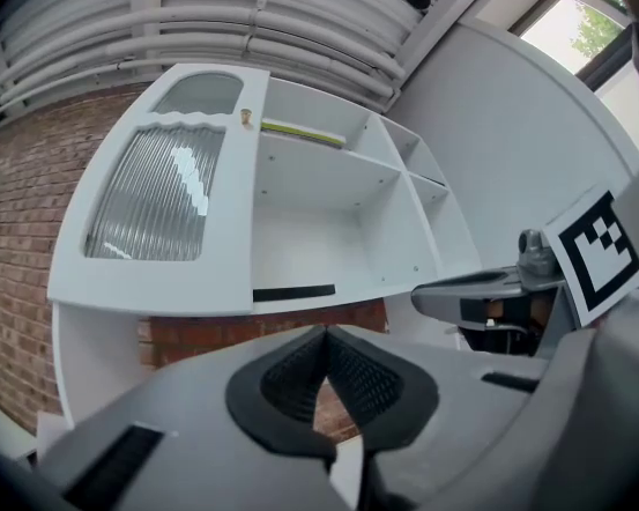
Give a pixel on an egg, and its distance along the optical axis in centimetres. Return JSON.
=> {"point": null, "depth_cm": null}
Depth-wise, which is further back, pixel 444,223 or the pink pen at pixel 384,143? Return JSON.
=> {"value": null}
Give a pixel on a dark strip, and its distance along the optical axis in centimetres. Return JSON.
=> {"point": [294, 293], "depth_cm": 22}
